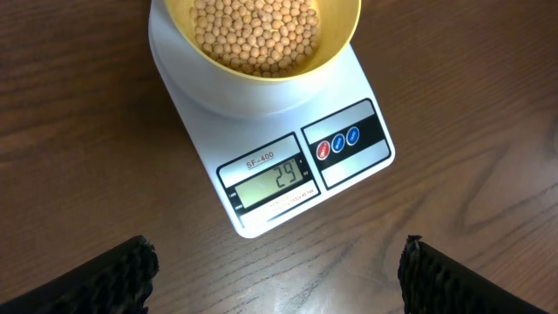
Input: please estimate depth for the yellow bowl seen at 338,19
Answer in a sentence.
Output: The yellow bowl seen at 338,19 sits 194 mm from the camera.
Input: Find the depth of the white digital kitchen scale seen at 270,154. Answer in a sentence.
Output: The camera's distance to the white digital kitchen scale seen at 270,154 comes out to 222 mm.
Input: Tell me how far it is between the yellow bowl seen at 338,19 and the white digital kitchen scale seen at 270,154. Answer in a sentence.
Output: distance from the yellow bowl seen at 338,19 to the white digital kitchen scale seen at 270,154 is roughly 108 mm
